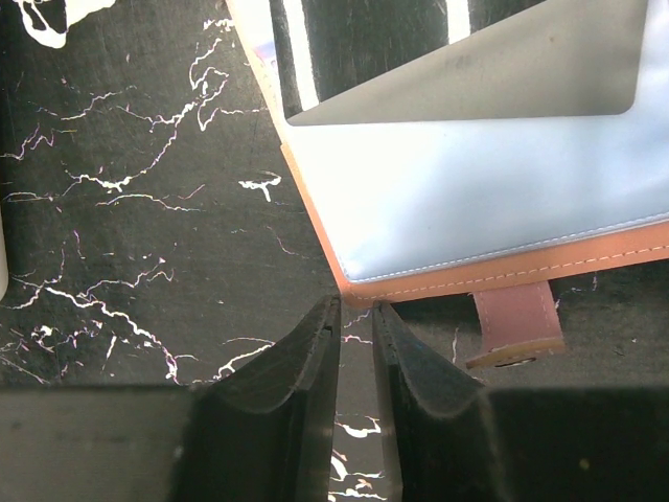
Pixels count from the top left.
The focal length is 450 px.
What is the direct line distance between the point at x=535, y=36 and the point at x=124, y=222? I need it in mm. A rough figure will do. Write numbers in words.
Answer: one hundred sixty millimetres
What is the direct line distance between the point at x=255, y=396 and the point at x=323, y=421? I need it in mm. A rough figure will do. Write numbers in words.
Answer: thirty-four millimetres
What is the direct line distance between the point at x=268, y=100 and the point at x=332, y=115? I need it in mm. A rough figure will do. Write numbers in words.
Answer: twenty-three millimetres
